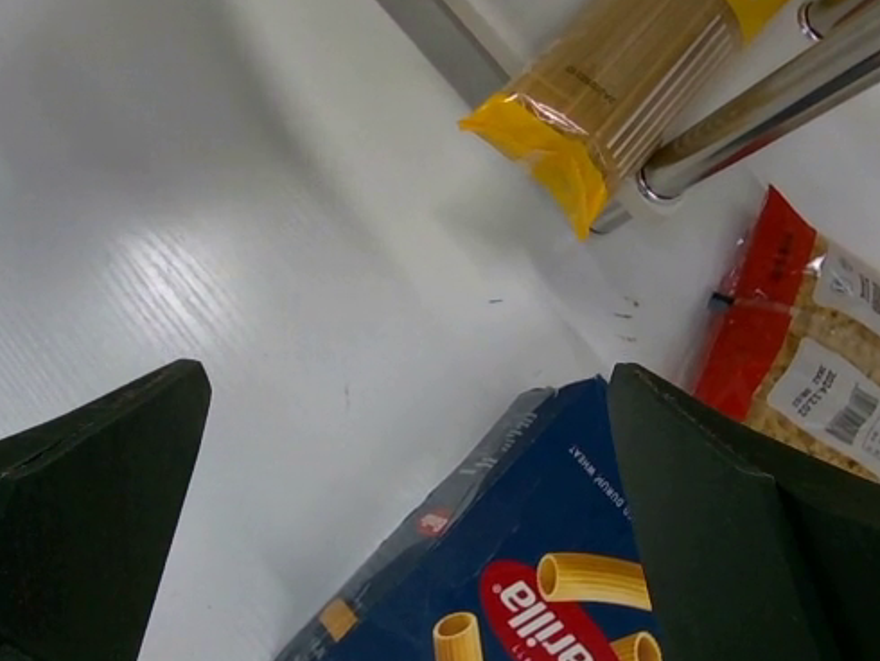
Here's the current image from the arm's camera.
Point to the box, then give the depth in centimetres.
<561, 616>, 30.2 centimetres
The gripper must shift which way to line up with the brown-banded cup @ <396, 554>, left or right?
The camera can't see the brown-banded cup from here.
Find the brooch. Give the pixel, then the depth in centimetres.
I can't spot any brooch.
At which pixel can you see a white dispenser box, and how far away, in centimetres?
I can't tell, because I don't see any white dispenser box.
